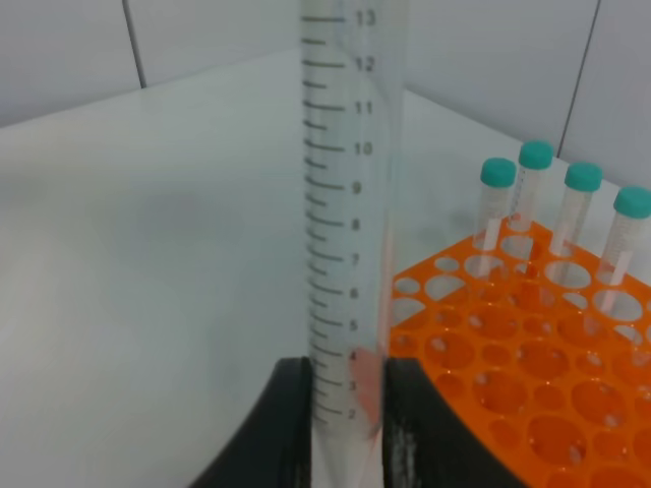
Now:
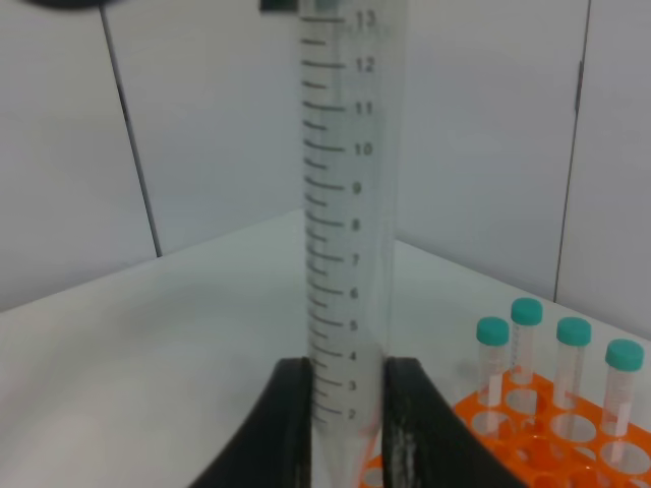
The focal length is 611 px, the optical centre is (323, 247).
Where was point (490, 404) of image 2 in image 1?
[485, 248]
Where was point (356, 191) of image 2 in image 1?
moved
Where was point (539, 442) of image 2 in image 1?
[530, 288]
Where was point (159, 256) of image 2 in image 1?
[142, 87]
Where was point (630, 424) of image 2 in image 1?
[626, 275]
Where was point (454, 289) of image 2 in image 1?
[455, 138]
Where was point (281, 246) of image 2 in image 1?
[274, 84]
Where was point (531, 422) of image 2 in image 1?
[523, 270]
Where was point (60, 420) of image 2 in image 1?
[41, 244]
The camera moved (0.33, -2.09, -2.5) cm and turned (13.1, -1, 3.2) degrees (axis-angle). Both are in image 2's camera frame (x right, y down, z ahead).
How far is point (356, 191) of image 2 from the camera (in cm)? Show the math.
Match in image 1: it moved, so can't triangulate
Depth by eye ≈ 9.8 cm
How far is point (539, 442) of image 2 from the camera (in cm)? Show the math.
Match in image 1: (530, 288)
Lens distortion: small
Without the rotation = (530, 288) rotated by (-13.1, 1, -3.2) degrees = (557, 421)
Shift in y = 421 - 442 = -21 px
Pixels from centre = 421 - 247 = 174 px
Depth = (focal length · move down - pixels from centre · move ahead) / shift = (611 · (-2.09) - 174 · (-2.5)) / (-21) = (-1276.99 - (-435)) / (-21) = -841.99 / (-21) = 40.1 cm
